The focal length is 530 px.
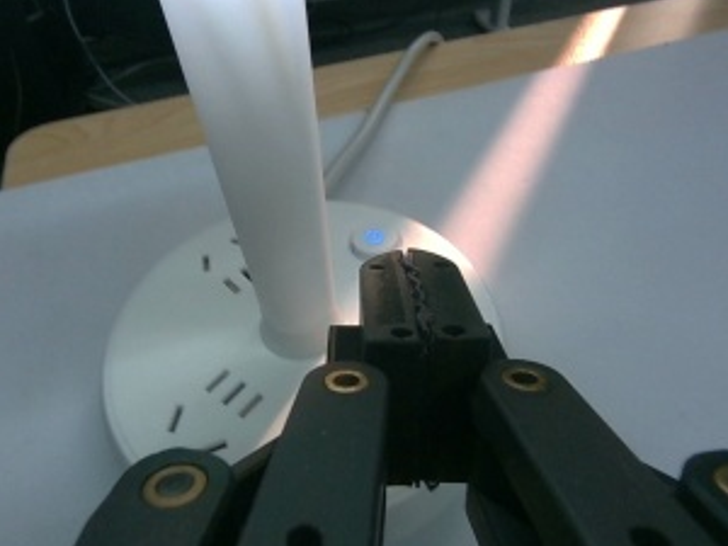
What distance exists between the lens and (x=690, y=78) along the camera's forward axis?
299 mm

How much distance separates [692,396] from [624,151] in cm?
13.3

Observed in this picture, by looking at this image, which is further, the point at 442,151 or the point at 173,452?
the point at 442,151

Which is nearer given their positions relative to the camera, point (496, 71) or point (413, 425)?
point (413, 425)

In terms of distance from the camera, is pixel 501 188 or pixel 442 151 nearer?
pixel 501 188

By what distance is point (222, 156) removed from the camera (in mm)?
102

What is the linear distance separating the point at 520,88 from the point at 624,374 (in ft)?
0.609

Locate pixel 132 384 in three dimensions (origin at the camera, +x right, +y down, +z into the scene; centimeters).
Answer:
(-6.4, 3.1, 14.4)

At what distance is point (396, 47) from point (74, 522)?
175.0 centimetres

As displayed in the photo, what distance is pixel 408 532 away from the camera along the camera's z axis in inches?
5.39

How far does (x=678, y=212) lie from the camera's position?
225 mm

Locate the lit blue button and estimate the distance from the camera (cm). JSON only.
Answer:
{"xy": [370, 239], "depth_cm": 17.6}

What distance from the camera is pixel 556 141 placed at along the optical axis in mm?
262

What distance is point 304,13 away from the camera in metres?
0.090

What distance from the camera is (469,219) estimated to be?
0.227 m

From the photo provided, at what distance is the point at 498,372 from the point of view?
0.251 ft

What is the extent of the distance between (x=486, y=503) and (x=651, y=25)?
1.388 ft

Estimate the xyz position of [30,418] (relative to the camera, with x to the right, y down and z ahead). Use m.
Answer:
(-0.111, 0.048, 0.171)
